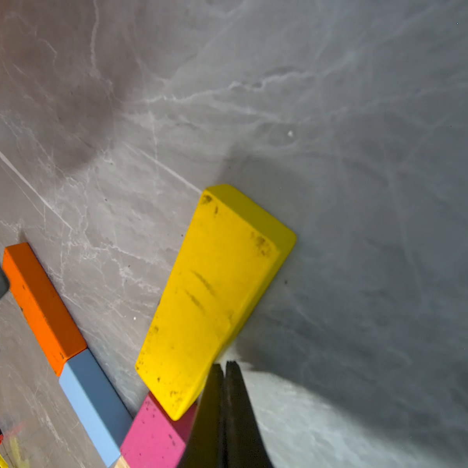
<question>The orange block located at (61, 340) width? I need it in centimeters.</question>
<answer>I'd estimate 2.9 cm.</answer>
<question>Length of the orange block located at (61, 340)? I need it in centimeters.</question>
<answer>Approximately 8.7 cm.</answer>
<question>How far off is the orange block located at (61, 340) from the magenta block located at (157, 437)? I need it in centimeters.</question>
<answer>Straight line: 8.9 cm.</answer>
